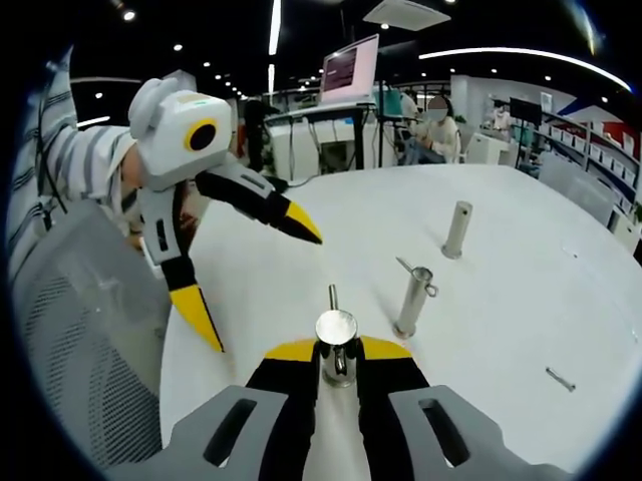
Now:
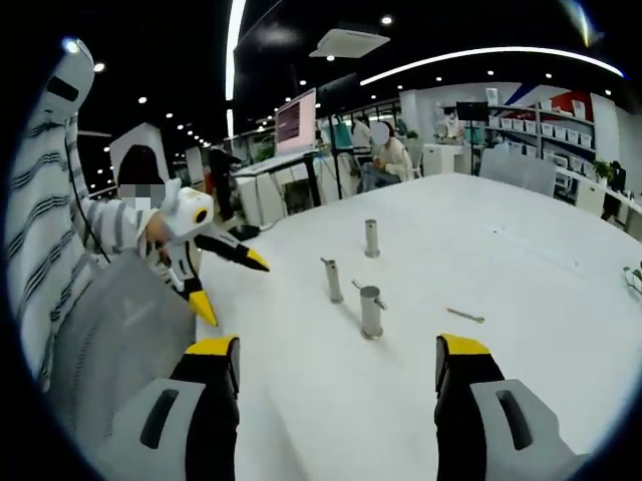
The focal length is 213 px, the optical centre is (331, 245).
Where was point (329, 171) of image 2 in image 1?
[373, 138]
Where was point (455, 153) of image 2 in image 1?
[502, 149]
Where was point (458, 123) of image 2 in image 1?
[506, 119]
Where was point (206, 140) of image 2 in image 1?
[244, 93]
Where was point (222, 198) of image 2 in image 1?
[253, 151]
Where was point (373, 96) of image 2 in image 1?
[423, 74]
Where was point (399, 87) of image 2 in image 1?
[452, 70]
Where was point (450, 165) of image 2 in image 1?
[495, 160]
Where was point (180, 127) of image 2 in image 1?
[217, 77]
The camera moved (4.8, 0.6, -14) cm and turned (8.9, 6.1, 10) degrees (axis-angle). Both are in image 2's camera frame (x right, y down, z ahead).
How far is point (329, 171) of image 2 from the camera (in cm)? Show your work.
In image 1: (373, 138)
Lens distortion: too large to triangulate
Depth ≈ 206.9 cm
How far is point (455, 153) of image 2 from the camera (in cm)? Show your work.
In image 1: (502, 149)
Lens distortion: too large to triangulate
Depth ≈ 294.3 cm
